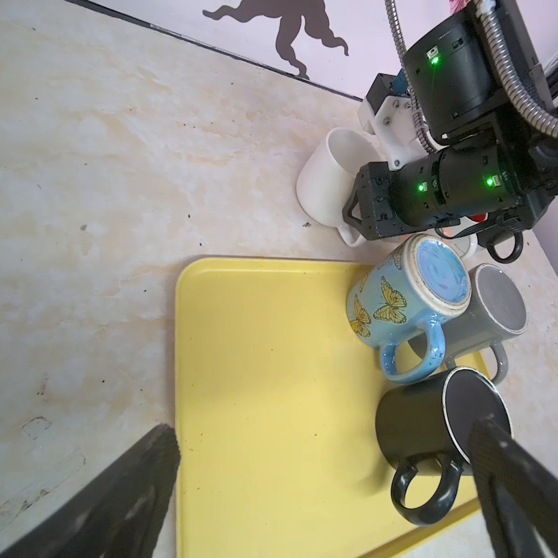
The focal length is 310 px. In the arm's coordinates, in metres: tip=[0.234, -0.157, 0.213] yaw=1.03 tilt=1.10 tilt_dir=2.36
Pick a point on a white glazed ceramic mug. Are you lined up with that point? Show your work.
White glazed ceramic mug: pixel (326, 178)
Spot straight below the gripper: (213, 471)
Error right in the picture ≈ 0.070 m
Error up in the picture ≈ 0.273 m
Picture right, in the arm's axes = (cos(yaw), sin(yaw)) = (cos(1.03), sin(1.03)) = (0.515, 0.857)
Picture up, in the arm's axes = (-sin(yaw), cos(yaw)) = (-0.857, 0.515)
Move = error right × picture right + error up × picture up = 0.070 × (0.515, 0.857) + 0.273 × (-0.857, 0.515) = (-0.198, 0.201) m
Target = tip + move = (0.234, -0.157) + (-0.198, 0.201) = (0.036, 0.044) m
Distance to move = √((-0.198)² + 0.201²) = 0.282 m
Lined up (within 0.02 m)? 0.282 ≥ 0.02, so no
